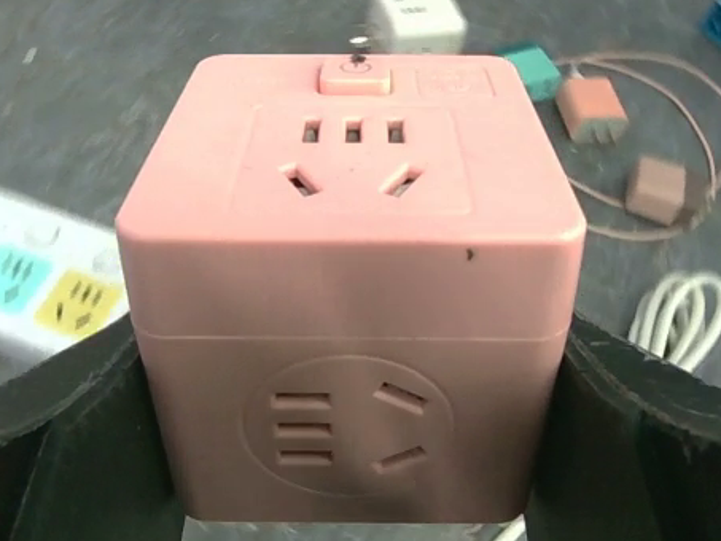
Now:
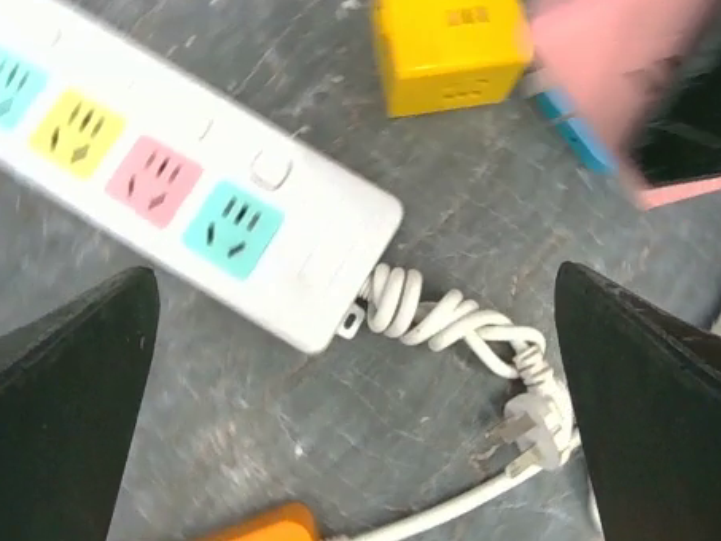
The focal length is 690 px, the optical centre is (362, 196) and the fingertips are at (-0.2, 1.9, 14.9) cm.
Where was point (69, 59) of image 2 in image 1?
[68, 248]
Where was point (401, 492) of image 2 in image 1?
out of view
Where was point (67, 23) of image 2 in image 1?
[62, 222]
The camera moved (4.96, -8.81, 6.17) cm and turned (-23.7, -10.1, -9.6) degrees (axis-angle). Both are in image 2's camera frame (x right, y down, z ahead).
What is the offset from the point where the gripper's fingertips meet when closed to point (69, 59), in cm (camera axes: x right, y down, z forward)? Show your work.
In image 1: (68, 248)
Lens distortion: small
Corrected for the turn = (68, 248) rotated by (23.7, 10.1, 9.6) degrees = (209, -82)
Parallax in y = -82 - 59 = -141 px
Pixels from centre = -82 - 196 = -278 px
Depth = (focal length · move down - pixels from centre · move ahead) / parallax = (690 · (-8.81) - (-278) · 6.17) / (-141) = (-6078.9 - (-1715.26)) / (-141) = -4363.64 / (-141) = 30.9 cm
Right of the camera = (x - centre x) · depth / focal length = (69 - 362) · 30.9 / 690 = -13.1 cm
Down from the camera = (y - centre y) · depth / focal length = (59 - 196) · 30.9 / 690 = -6.1 cm
From the fingertips = (right, down, depth) - fingertips = (-13.1, -6.1, 30.9) - (-0.2, 1.9, 14.9) = (-12.9, -8.0, 16.0) cm
Would closing now pinch that exact spot? no
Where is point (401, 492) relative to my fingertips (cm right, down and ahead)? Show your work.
In image 1: out of view, so can't triangulate
Depth ≈ 30.8 cm
Right of the camera = (x - centre x) · depth / focal length = (401 - 362) · 30.8 / 690 = 1.7 cm
Down from the camera = (y - centre y) · depth / focal length = (492 - 196) · 30.8 / 690 = 13.2 cm
From the fingertips = (right, down, depth) - fingertips = (1.7, 13.2, 30.8) - (-0.2, 1.9, 14.9) = (1.9, 11.3, 15.9) cm
Would closing now pinch that exact spot? no
